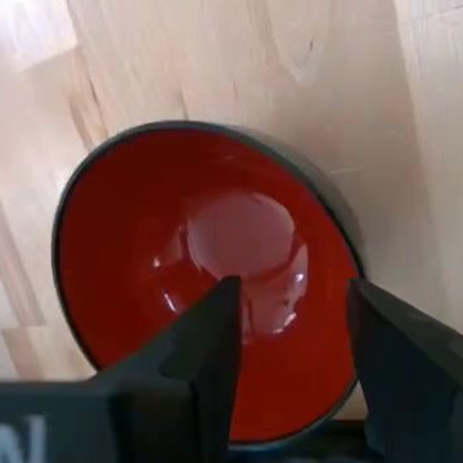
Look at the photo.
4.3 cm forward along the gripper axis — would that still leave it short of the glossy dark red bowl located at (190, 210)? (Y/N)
Y.

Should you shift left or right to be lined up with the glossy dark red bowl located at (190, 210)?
I'd say left.

